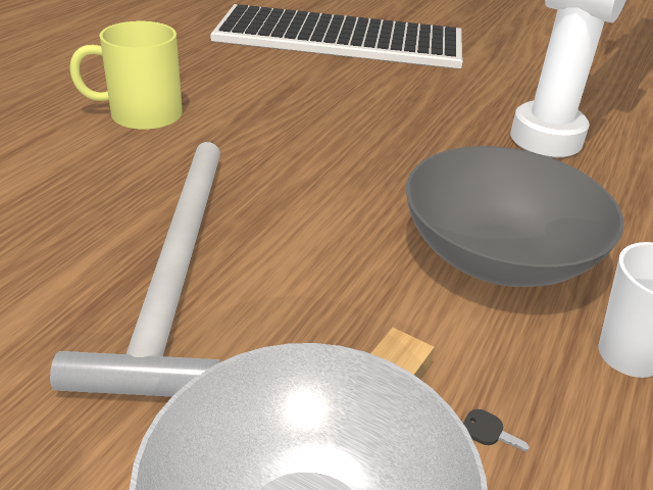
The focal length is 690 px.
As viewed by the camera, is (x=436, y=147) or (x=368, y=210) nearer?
(x=368, y=210)

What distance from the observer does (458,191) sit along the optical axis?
2.173ft

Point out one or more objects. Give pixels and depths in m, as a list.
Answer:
- bowl [512, 214]: 0.661 m
- mug [137, 74]: 0.731 m
- key [490, 430]: 0.461 m
- hammer [155, 313]: 0.500 m

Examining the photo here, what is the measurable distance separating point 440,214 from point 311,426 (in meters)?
0.28

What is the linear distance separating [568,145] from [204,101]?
0.43m

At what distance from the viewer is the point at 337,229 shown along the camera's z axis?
0.64 metres

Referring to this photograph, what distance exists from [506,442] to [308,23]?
74.0 cm

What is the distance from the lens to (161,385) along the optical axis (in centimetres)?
45.7

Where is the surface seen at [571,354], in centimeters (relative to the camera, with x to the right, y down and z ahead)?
(18.9, 8.4, 52.7)

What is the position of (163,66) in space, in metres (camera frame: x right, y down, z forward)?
(-0.176, -0.192, 0.740)

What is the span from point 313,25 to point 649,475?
2.552ft

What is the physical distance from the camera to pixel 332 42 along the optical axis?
969 millimetres

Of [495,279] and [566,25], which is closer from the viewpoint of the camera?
[495,279]

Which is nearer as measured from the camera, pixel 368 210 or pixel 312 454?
pixel 312 454

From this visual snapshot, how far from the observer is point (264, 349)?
42.8cm

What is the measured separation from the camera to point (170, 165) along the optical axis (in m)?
0.71

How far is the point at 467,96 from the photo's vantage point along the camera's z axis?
888 millimetres

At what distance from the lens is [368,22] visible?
3.427 ft
